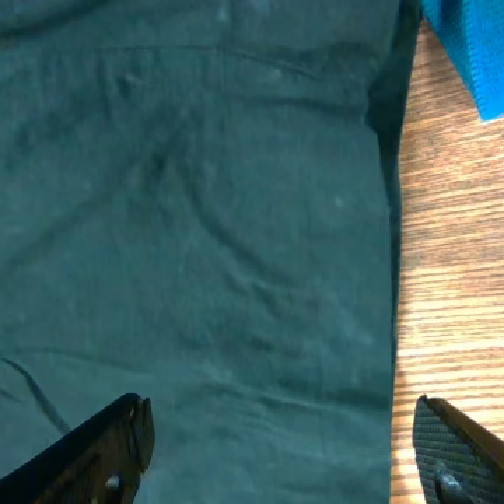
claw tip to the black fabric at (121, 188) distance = 4.5 inches.
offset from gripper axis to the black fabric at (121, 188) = Left 2.4 inches, then up 0.8 inches.
